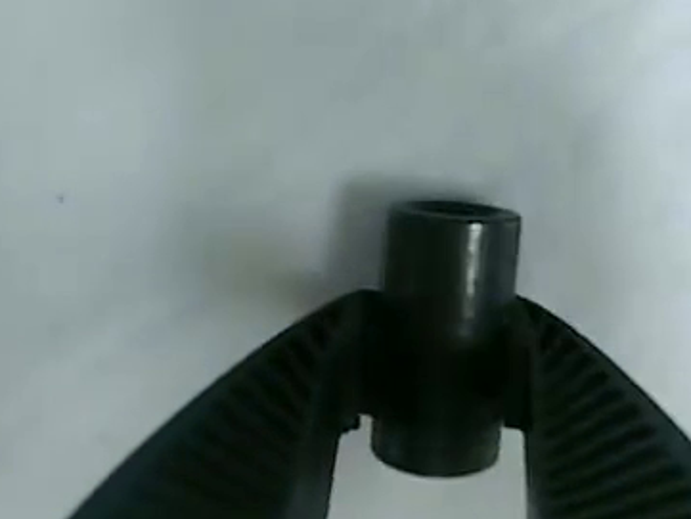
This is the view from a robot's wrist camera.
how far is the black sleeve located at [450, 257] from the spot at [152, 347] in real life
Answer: about 4.9 cm
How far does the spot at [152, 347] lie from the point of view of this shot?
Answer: about 13.3 cm
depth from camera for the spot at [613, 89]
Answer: about 11.1 cm
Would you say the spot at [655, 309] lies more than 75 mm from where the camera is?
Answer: yes
